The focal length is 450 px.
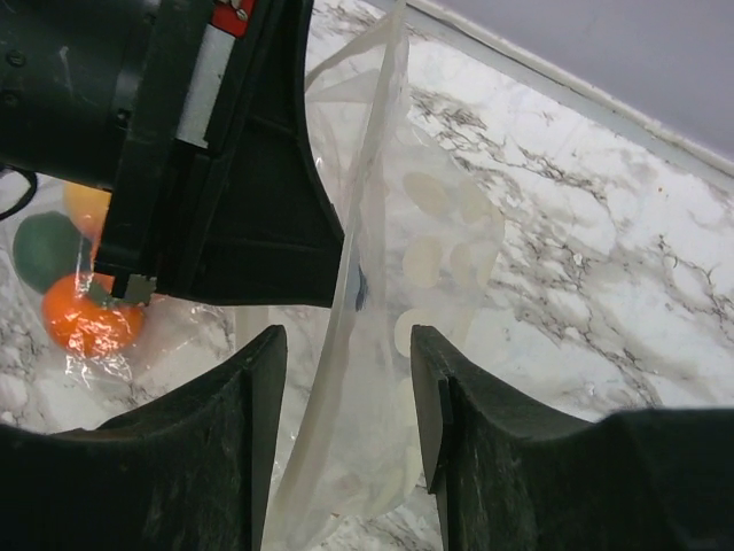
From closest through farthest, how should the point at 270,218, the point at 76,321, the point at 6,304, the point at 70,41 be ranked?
1. the point at 70,41
2. the point at 270,218
3. the point at 76,321
4. the point at 6,304

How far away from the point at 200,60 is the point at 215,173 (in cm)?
3.0

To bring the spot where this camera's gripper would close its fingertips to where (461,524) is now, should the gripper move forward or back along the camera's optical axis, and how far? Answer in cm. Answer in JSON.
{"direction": "back", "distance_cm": 7.2}

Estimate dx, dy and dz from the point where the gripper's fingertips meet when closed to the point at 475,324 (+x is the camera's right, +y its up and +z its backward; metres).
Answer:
(0.108, -0.026, -0.280)

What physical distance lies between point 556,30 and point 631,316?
30.3cm

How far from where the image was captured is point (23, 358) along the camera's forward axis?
0.466 m

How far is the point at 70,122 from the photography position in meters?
0.111

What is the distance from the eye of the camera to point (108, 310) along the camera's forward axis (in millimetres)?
411

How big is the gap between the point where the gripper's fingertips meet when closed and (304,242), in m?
0.039

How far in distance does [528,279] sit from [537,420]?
0.387m

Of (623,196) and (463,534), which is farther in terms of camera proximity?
(623,196)

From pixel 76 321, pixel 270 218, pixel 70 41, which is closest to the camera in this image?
pixel 70 41

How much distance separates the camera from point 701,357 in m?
0.400

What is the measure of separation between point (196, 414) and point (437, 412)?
49 mm

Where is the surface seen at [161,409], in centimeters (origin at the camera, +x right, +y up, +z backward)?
(-3.8, -2.4, -8.2)

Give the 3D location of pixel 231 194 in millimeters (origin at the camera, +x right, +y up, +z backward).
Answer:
(-44, 27, -145)

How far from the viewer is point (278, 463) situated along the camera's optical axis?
1.345 feet

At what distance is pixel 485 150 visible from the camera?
48.0 cm

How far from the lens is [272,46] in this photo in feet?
0.413

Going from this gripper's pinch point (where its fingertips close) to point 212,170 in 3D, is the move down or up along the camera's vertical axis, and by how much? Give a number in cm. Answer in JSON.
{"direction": "up", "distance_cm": 4.8}

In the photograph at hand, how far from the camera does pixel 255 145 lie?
0.464ft

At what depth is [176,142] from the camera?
12.1 centimetres

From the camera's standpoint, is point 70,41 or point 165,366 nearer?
point 70,41

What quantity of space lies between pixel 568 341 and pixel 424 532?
212mm

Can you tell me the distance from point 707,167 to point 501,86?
0.224 m

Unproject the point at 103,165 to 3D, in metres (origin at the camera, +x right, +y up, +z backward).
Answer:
(-0.072, 0.030, -0.121)

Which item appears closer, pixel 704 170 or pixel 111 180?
pixel 111 180
